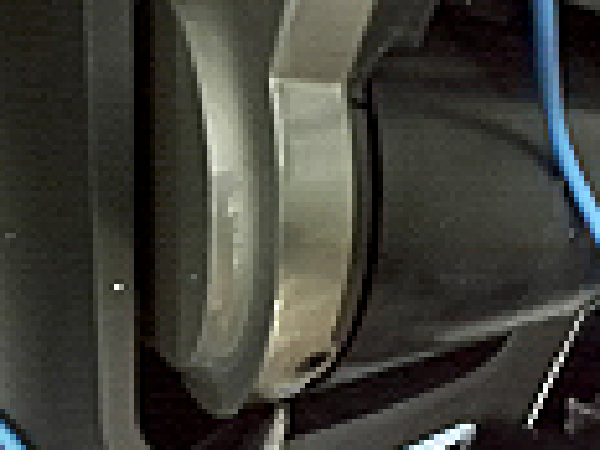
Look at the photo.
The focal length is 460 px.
Measure the straight-line distance from pixel x=90, y=214 to pixel x=69, y=333. Answer in mm. Reply in plain English.
roughly 44 mm
Pixel x=90, y=214 vs pixel x=271, y=328: is the first one farther from the camera?
Yes
For this image, determine the depth of pixel x=116, y=90. Answer in mm. Reply in plain English.
117 mm, roughly.
Give me the range from the camera to pixel x=442, y=385. Answer in mm. Reply in plain English.
215 mm, roughly.
Give me the depth of pixel x=69, y=333. Answer in mm. Reply in plain English.
Somewhere near 149 mm.
From the camera, how far is pixel x=100, y=95, in mm? Reply in plain English.
It's roughly 115 mm from the lens.
